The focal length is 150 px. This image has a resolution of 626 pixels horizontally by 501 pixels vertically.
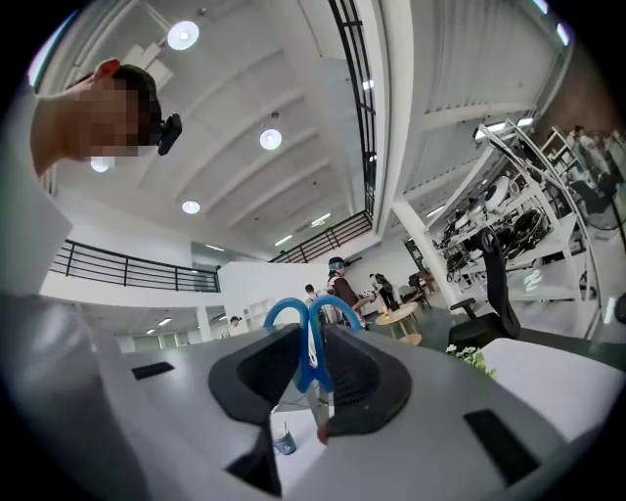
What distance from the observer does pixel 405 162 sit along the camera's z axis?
1.65 meters

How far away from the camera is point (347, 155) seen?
456.4cm

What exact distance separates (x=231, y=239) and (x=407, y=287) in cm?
720.9

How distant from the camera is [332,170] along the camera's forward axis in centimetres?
601.9

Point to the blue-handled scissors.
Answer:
(310, 353)

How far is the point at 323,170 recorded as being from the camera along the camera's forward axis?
5.88 meters

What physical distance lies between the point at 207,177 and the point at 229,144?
141.6cm

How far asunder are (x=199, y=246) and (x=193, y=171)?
119.74 inches

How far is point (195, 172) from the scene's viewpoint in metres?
3.76

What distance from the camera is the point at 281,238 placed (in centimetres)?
888.7

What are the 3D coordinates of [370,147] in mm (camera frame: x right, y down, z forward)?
(1173, -2183, 2598)

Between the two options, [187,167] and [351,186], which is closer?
[187,167]

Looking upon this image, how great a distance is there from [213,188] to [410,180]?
6.11m

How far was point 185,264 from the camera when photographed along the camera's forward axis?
4.04 meters

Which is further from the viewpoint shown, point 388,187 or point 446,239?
point 388,187

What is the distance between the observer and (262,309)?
12.368 ft

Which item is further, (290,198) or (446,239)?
(290,198)

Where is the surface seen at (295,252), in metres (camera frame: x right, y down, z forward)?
(-0.711, 0.038, 5.813)
